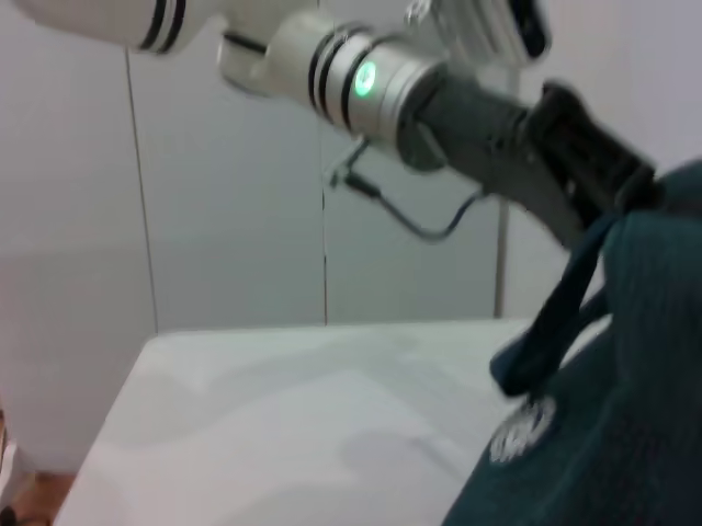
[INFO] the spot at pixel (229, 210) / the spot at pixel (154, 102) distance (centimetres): 25.7
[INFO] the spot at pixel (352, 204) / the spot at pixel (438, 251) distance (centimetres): 20.7
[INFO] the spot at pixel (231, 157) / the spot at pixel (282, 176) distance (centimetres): 10.8
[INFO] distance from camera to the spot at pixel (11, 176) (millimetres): 1354
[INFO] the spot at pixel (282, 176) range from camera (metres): 1.362
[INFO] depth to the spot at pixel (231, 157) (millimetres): 1351
